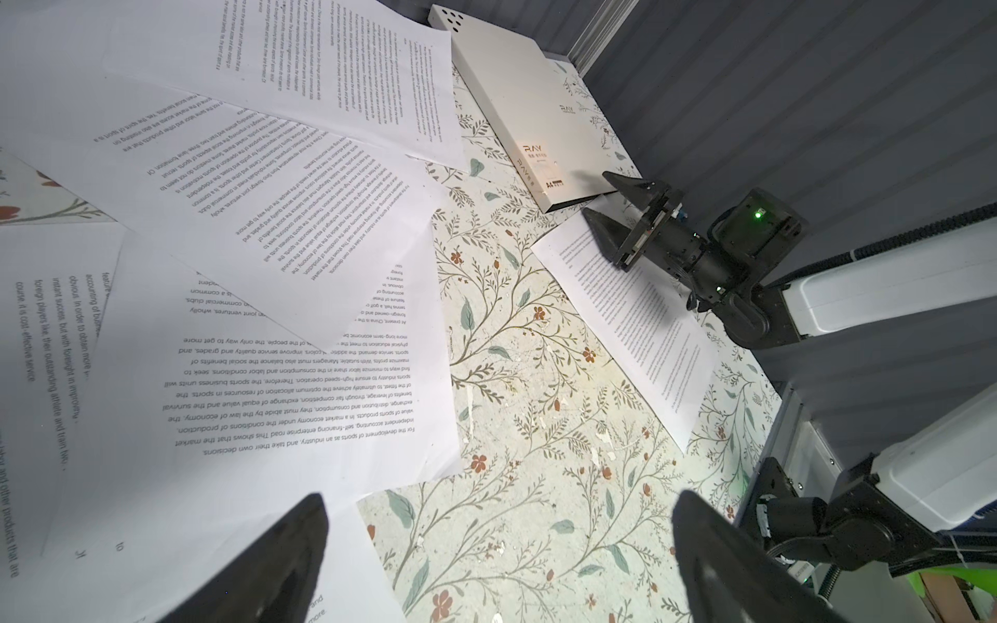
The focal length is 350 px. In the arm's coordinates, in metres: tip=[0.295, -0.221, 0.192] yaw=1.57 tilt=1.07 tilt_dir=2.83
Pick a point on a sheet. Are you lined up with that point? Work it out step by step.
Sheet: pixel (337, 66)
Going straight down, the gripper lands at: (364, 523)
Error right in the image ≈ -0.100 m
Error up in the image ≈ 0.393 m
Image right, in the arm's axes = (cos(yaw), sin(yaw)) = (cos(1.57), sin(1.57)) = (0.001, 1.000)
Image up, in the arm's axes = (-sin(yaw), cos(yaw)) = (-1.000, 0.001)
Move = error right · image right + error up · image up = -0.100 · (0.001, 1.000) + 0.393 · (-1.000, 0.001) = (-0.393, -0.100) m
Goal = tip + move = (0.295, -0.221) + (-0.393, -0.100) = (-0.098, -0.321) m
Length of the move = √((-0.393)² + (-0.100)²) = 0.406 m
Lined up (within 0.02 m)? 0.406 ≥ 0.02, so no
